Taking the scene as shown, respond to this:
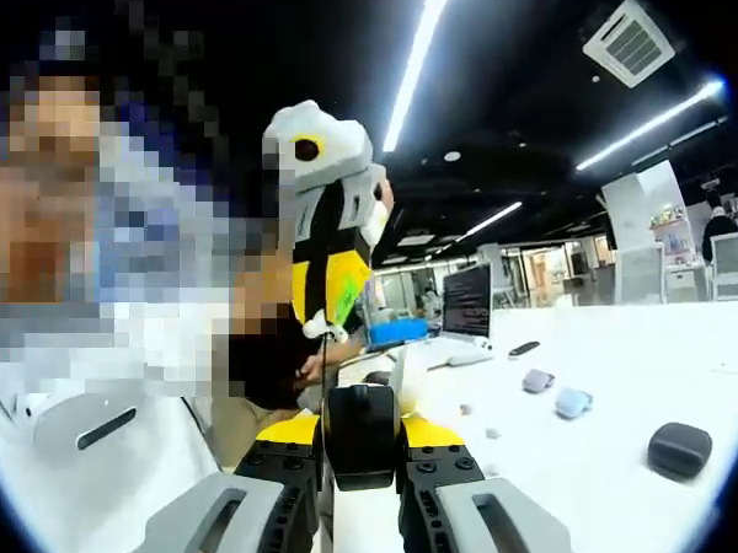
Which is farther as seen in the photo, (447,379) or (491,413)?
(447,379)

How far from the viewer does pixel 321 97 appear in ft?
6.359

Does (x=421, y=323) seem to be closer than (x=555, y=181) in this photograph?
Yes

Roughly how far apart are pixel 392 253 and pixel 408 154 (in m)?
2.826

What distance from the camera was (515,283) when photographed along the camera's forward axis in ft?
16.334

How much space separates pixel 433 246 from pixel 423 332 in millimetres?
4530

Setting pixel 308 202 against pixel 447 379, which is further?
pixel 447 379

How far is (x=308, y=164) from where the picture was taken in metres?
0.191

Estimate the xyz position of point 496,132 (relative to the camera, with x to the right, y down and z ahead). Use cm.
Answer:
(151.1, -175.1, 248.2)

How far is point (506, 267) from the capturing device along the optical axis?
5.121 metres

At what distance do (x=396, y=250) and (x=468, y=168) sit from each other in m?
2.619

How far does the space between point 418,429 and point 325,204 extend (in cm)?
17.3

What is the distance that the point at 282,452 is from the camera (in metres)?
0.069

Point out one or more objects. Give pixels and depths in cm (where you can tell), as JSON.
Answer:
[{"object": "dark case", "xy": [679, 451]}, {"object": "small white earbud", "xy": [316, 328], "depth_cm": 16.0}]

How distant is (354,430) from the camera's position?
0.269 feet

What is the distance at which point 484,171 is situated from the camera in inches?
133.36

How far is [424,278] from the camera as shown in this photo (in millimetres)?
5541

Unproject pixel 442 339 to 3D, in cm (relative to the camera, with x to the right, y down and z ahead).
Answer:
(27.4, 23.4, 92.2)
